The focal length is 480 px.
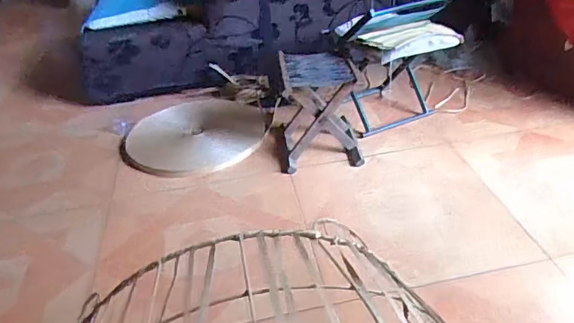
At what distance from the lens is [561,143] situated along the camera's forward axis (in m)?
1.777

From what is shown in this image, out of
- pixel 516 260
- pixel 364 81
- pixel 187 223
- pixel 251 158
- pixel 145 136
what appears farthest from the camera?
pixel 364 81

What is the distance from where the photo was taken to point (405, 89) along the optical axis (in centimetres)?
192.1

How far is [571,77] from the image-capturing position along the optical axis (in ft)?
6.020

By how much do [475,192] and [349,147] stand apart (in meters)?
0.440

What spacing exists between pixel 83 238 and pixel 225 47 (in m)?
1.012

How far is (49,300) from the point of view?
1.284 meters

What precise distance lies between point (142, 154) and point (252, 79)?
53.4cm

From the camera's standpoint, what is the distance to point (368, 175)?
1.567 meters

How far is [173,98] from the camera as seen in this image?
6.909 feet

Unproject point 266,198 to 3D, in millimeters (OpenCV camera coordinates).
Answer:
(-65, 115, 1504)

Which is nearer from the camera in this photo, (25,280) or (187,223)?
(25,280)

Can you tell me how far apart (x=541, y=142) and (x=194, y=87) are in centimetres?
142.4

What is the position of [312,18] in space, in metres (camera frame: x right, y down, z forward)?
(0.106, -0.597, 2.021)

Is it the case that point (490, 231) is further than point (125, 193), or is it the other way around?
point (125, 193)

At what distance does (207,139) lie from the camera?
1.856m

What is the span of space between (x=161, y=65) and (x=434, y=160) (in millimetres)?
1181

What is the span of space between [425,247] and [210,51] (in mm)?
1237

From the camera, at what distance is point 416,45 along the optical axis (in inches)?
57.37

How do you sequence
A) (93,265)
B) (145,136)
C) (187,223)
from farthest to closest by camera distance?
(145,136)
(187,223)
(93,265)

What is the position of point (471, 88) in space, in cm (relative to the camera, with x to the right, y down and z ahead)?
(77.3, -30.6, 198.6)

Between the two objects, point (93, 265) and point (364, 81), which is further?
point (364, 81)

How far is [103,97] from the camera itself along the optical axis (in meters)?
2.073
